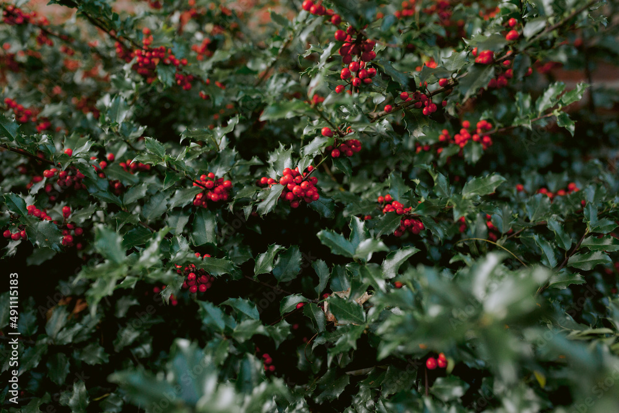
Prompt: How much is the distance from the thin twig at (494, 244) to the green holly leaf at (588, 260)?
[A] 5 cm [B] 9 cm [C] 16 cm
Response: B

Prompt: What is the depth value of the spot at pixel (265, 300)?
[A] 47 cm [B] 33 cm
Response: A

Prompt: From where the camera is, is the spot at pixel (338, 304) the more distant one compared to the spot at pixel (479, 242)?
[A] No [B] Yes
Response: A

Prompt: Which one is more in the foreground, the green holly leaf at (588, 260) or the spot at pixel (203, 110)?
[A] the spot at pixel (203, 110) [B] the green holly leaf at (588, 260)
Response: B

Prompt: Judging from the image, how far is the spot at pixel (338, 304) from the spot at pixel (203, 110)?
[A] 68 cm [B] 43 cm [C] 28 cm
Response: B

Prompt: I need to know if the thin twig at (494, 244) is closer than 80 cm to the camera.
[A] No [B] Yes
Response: B

